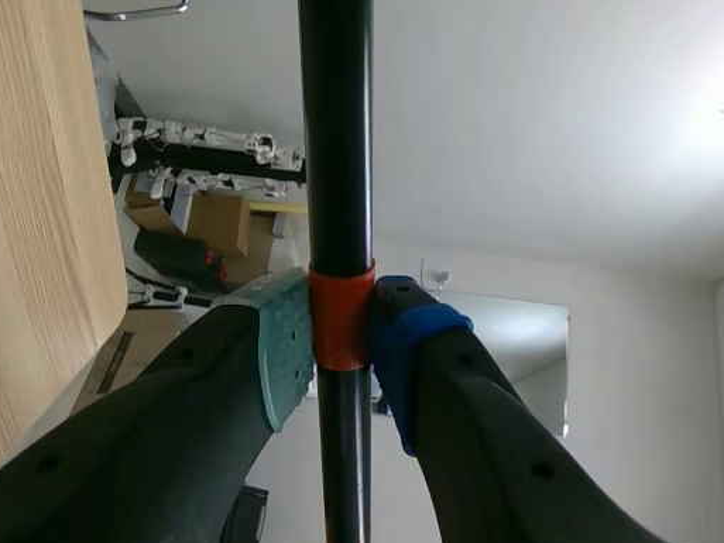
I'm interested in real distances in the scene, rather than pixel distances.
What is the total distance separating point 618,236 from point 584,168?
0.546 metres

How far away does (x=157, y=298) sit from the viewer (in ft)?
5.518

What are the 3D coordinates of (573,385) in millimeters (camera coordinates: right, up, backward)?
(985, -533, -2507)

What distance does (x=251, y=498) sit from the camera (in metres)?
2.249

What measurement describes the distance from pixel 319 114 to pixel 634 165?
1.988 meters

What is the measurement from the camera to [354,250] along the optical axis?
0.112m

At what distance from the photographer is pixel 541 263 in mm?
2704

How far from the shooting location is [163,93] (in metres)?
1.896

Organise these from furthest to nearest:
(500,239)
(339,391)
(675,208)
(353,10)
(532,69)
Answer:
(500,239)
(675,208)
(532,69)
(339,391)
(353,10)

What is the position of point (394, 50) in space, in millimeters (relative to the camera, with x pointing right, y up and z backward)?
(92, 624, -1554)

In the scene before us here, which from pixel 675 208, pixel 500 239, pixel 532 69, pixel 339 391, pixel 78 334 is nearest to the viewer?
pixel 339 391

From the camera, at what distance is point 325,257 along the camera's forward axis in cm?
11.3

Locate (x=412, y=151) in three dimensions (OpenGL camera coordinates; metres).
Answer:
(0.186, 0.437, -2.016)

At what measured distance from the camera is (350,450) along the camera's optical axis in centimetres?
13.1

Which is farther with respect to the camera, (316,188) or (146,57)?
(146,57)

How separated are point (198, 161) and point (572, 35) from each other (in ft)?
4.073

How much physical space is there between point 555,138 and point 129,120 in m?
1.369

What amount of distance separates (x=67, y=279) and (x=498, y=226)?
2102 millimetres

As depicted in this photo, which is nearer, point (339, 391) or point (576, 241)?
point (339, 391)

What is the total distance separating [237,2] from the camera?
1.456 meters

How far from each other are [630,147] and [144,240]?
1.856 m

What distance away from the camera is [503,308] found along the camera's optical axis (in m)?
2.671

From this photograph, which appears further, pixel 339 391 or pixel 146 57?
pixel 146 57
